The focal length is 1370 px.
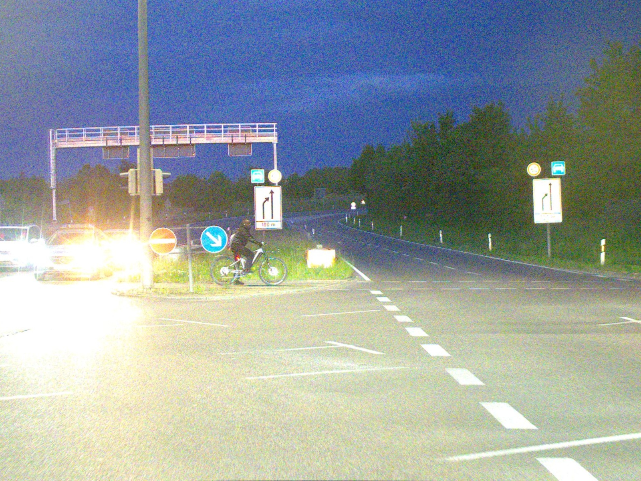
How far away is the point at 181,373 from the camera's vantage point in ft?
47.5

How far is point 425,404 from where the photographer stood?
1197 cm

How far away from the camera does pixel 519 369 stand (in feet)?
49.4

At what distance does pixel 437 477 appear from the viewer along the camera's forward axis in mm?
8497

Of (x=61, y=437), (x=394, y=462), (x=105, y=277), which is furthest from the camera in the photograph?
(x=105, y=277)

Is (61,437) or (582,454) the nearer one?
(582,454)

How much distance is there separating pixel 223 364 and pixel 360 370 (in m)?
1.64

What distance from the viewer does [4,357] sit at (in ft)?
52.8

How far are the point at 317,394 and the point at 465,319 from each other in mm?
10433

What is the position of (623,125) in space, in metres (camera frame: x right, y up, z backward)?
(13.36, 5.03, -60.76)

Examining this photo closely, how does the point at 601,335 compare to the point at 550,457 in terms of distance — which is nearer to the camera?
the point at 550,457

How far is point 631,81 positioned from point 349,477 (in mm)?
52994

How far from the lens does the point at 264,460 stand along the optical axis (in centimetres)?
913

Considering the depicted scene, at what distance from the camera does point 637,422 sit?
1102 cm

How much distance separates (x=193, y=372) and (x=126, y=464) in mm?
5694

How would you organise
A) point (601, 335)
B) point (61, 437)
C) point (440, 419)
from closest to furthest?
point (61, 437) → point (440, 419) → point (601, 335)

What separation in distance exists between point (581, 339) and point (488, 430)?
28.7 feet

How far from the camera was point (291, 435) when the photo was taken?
10197 mm

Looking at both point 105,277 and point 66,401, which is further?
point 105,277

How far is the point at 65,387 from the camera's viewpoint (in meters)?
13.2

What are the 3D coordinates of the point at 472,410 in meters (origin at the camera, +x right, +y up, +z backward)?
(1.31, -1.45, -11.80)

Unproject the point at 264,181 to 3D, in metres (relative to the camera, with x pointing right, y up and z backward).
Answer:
(-2.58, 2.69, -63.38)

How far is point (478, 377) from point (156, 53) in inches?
799
